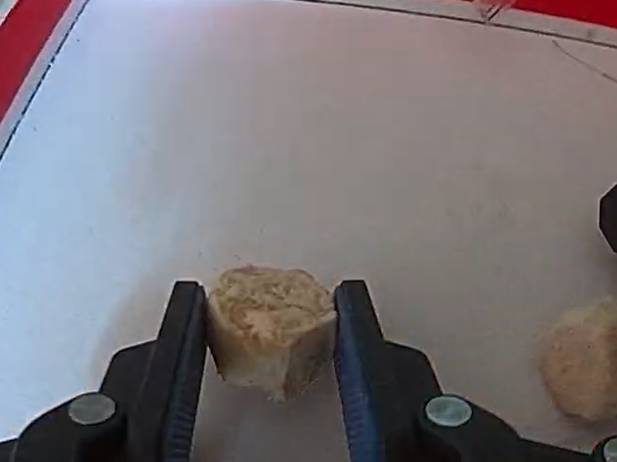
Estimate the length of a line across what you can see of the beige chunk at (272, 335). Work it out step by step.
True size ≈ 2.6 cm
Edge pixels: (272, 268), (272, 397)
Size in pixels = 397 - 268 = 129 px
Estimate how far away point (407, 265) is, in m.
0.138
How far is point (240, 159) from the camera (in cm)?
15.9
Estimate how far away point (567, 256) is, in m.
0.135
